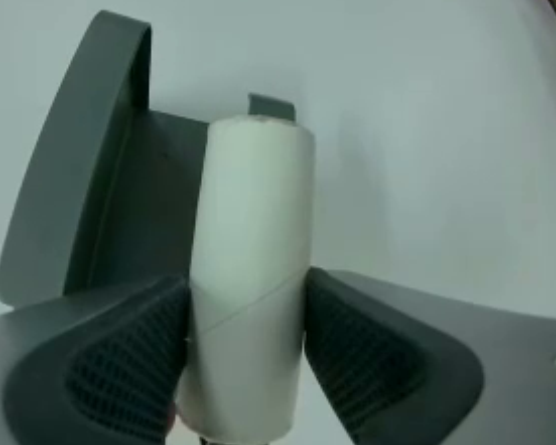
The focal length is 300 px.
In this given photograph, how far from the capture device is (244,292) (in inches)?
3.93

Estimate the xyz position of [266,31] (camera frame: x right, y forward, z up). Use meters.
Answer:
(-0.007, 0.216, 0.156)

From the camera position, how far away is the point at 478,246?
0.28m

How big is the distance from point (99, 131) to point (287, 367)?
0.10 m

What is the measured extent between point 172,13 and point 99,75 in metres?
0.15

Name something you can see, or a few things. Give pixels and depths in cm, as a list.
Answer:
- black holder [77,168]: 8.0 cm

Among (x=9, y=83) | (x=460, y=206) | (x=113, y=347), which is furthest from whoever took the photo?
(x=460, y=206)

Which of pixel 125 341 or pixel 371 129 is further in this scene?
pixel 371 129

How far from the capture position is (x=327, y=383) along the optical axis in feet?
0.32

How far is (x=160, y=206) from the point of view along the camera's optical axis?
175mm

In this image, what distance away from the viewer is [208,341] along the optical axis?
0.10 meters

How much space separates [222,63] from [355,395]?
0.684 feet

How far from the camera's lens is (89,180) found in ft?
0.27

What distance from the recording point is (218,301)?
9.9 centimetres

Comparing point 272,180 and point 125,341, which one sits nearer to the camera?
point 125,341

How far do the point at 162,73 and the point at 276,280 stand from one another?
0.16 metres

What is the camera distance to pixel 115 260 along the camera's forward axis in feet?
0.54

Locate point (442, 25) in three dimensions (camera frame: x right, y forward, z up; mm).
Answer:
(232, 328, 249)
